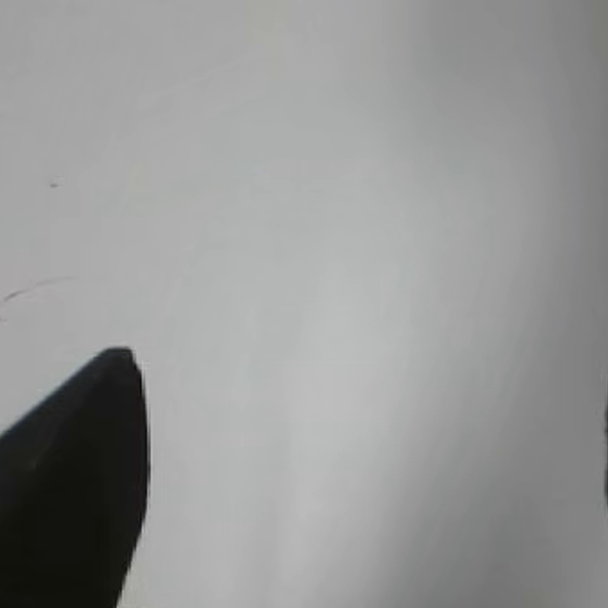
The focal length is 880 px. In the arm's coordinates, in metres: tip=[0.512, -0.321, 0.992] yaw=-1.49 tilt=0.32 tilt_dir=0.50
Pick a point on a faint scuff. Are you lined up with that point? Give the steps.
Faint scuff: pixel (26, 291)
Going straight down, the gripper lands at: (438, 207)
Error right in the picture ~ -0.159 m
Error up in the picture ~ -0.035 m
Picture right, in the arm's axes = (cos(yaw), sin(yaw)) = (cos(-1.49), sin(-1.49)) = (0.081, -0.997)
Picture up, in the arm's axes = (-sin(yaw), cos(yaw)) = (0.997, 0.081)
Move = error right * picture right + error up * picture up = -0.159 * (0.081, -0.997) + (-0.035) * (0.997, 0.081) = (-0.048, 0.156) m
Target = tip + move = (0.512, -0.321) + (-0.048, 0.156) = (0.464, -0.165) m
Length of the move = sqrt((-0.048)**2 + 0.156**2) = 0.163 m
Lined up (within 0.02 m)? 0.163 >= 0.02, so no
